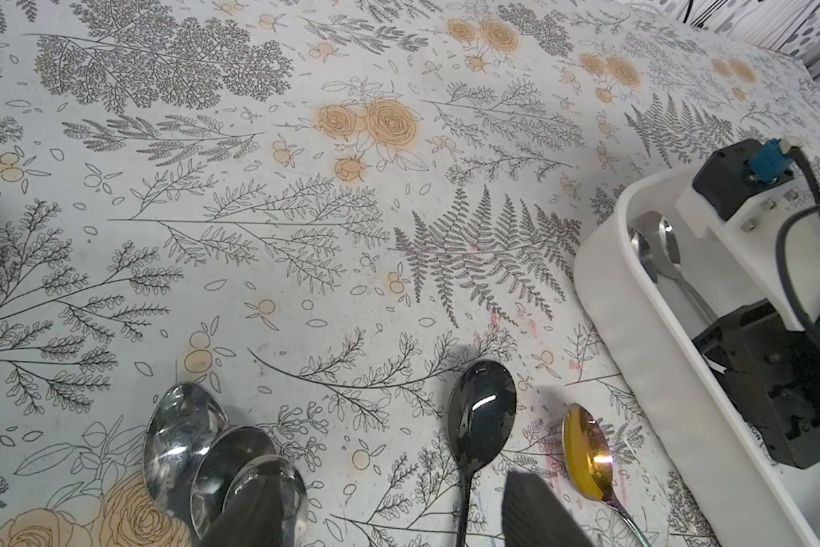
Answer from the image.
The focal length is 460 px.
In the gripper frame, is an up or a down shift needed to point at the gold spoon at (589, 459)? Down.
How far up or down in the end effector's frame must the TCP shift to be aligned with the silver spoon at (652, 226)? 6.6 cm down.
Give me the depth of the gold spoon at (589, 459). 25.2 cm.
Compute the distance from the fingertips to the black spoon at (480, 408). 15.8 cm.
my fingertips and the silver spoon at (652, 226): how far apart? 33.2 cm.
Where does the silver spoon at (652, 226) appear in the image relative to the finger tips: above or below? Above.
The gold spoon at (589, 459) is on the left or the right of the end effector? Right.
